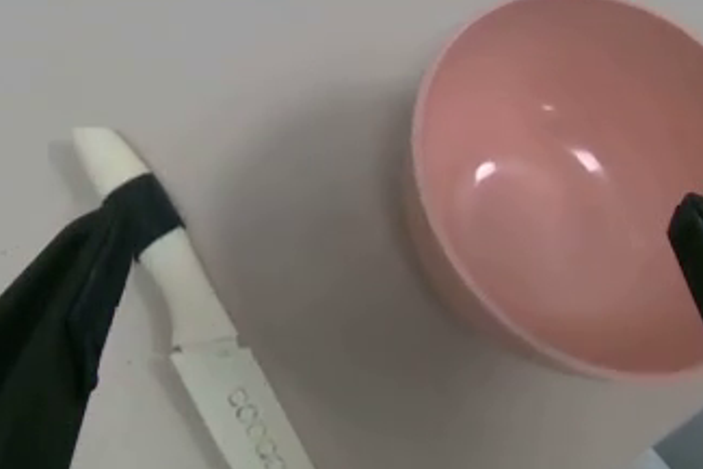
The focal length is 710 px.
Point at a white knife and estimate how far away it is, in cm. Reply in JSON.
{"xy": [217, 366], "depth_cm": 26.8}
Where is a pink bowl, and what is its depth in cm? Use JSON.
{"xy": [587, 117], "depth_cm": 31.3}
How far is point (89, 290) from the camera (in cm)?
10.6
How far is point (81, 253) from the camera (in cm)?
10.9
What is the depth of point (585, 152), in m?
0.320
